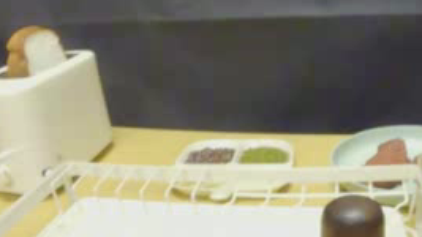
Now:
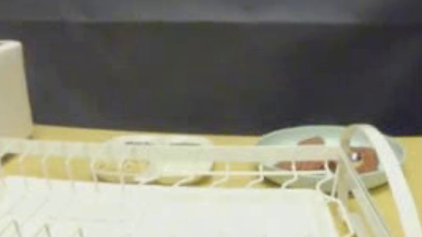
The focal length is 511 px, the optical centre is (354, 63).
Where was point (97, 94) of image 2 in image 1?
[177, 94]
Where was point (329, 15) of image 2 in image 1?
[413, 5]
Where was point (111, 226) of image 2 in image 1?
out of view
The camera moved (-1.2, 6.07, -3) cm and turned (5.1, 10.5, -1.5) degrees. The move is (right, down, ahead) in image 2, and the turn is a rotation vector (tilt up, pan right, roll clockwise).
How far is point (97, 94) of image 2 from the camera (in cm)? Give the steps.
Same point in image 1: (177, 94)
Lens distortion: too large to triangulate
Depth by eye ≈ 81.9 cm
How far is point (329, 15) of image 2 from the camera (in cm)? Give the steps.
Same point in image 1: (413, 5)
Lens distortion: too large to triangulate
Depth by eye ≈ 86.6 cm
